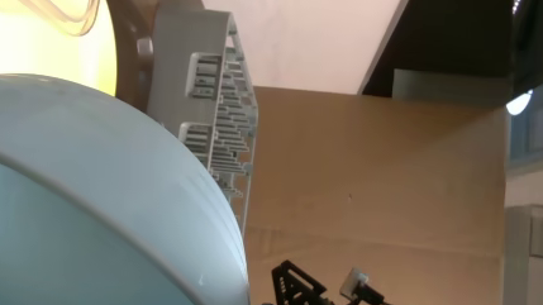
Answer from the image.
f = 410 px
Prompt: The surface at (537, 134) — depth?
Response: about 85.3 in

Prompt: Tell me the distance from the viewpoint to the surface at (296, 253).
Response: about 44.3 in

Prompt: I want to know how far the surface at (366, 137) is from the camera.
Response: about 46.1 in

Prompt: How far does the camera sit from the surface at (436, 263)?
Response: about 43.1 in

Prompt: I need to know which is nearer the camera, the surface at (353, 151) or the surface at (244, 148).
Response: the surface at (244, 148)

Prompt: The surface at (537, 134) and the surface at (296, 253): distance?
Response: about 66.3 in

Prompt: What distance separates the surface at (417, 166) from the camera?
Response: about 45.1 in

